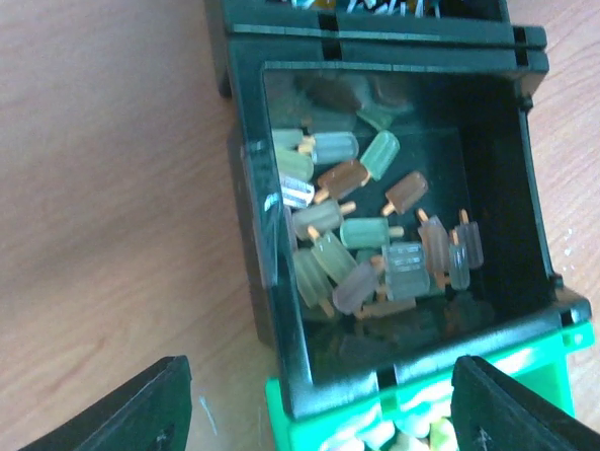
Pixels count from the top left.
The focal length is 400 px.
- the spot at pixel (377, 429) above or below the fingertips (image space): Below
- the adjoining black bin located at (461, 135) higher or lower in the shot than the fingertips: Higher
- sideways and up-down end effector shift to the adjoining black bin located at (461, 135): Right 8.7 centimeters and up 2.7 centimeters
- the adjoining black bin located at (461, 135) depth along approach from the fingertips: 18.0 centimeters
